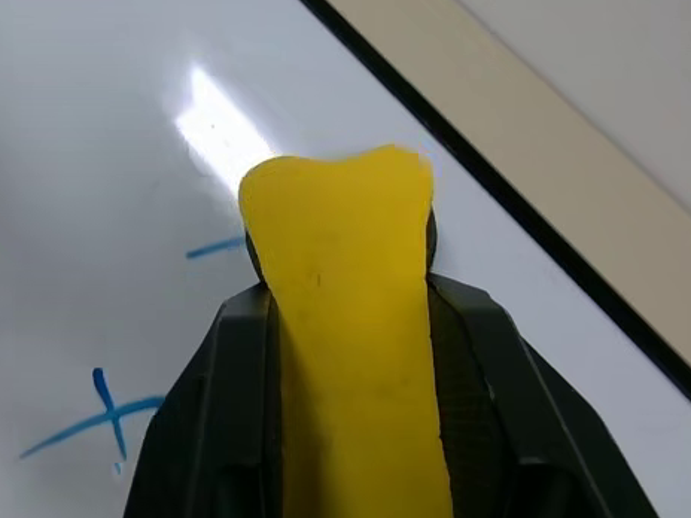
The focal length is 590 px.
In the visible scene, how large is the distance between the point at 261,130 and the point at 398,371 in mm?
62

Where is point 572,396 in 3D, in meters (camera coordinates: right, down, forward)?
(0.027, 0.016, 0.073)

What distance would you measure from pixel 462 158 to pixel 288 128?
3.7 centimetres

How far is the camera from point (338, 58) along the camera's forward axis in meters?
0.127

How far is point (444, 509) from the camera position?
0.284ft

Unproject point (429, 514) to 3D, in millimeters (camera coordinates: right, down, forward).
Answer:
(12, 37, 86)

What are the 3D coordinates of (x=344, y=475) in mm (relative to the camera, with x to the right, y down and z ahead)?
(0, 32, 87)

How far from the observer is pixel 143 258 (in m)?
0.120

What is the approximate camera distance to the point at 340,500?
87 millimetres

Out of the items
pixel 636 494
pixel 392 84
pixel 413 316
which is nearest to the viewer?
pixel 636 494

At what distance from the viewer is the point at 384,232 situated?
99 mm

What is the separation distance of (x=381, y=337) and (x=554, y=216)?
5.0 cm

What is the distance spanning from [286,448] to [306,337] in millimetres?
17

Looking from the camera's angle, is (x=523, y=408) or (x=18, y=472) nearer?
(x=523, y=408)

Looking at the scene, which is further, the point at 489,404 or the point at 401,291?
the point at 401,291

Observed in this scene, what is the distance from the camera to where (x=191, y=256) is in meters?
0.120

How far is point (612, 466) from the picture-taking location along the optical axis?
66mm

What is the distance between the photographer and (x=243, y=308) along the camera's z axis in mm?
88

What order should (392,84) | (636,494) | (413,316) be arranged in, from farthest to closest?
(392,84) > (413,316) > (636,494)

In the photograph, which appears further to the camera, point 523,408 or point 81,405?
point 81,405

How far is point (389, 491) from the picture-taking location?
87 mm

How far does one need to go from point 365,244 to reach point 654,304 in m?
0.058

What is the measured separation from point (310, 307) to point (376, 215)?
20 millimetres
